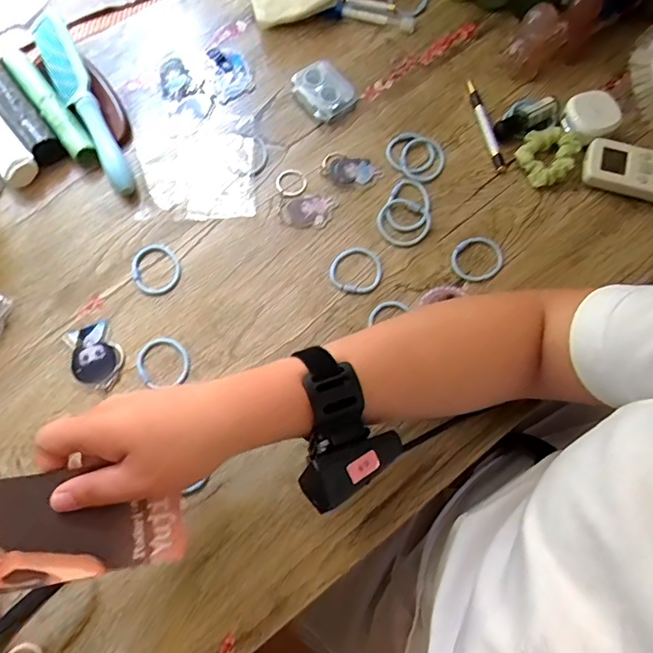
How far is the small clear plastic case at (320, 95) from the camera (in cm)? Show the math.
Opposite edges: (302, 68), (343, 114)
True span across the line of sight ≈ 6.5 cm
Apparent span = √((343 − 302)² + (114 − 68)²) = 62 px
Focal length ≈ 500 px
Distance = focal length × true span ÷ apparent span = 500 × 6.5 ÷ 62 = 52.4 cm
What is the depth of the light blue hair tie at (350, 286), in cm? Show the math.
Opposite edges: (329, 270), (382, 270)
True span across the line of sight ≈ 5.1 cm
Apparent span = 382 − 329 = 53 px
Distance = focal length × true span ÷ apparent span = 500 × 5.1 ÷ 53 = 48.1 cm
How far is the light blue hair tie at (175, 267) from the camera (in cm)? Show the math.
Opposite edges: (156, 243), (156, 296)
True span across the line of sight ≈ 5.0 cm
Apparent span = 296 − 243 = 53 px
Distance = focal length × true span ÷ apparent span = 500 × 5.0 ÷ 53 = 47.2 cm
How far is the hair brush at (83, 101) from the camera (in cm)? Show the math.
Opposite edges: (40, 16), (130, 195)
True span across the line of sight ≈ 20.2 cm
Apparent span = √((130 − 40)² + (195 − 16)²) = 200 px
Distance = focal length × true span ÷ apparent span = 500 × 20.2 ÷ 200 = 50.5 cm
